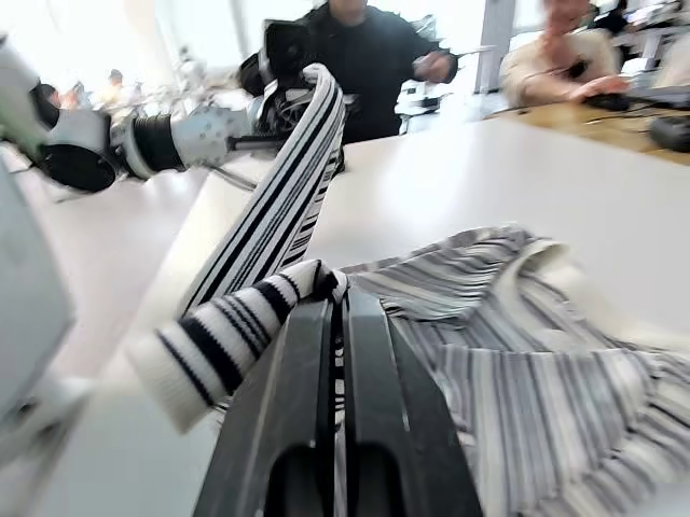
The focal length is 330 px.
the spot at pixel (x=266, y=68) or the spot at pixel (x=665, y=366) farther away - The spot at pixel (x=266, y=68).
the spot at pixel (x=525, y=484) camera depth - 156 millimetres.
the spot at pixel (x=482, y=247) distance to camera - 292 millimetres.
